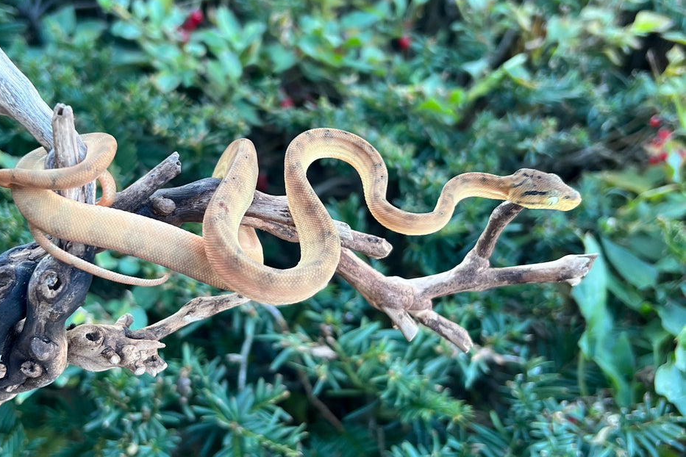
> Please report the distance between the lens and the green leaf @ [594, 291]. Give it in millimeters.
Roughly 460 mm from the viewpoint.
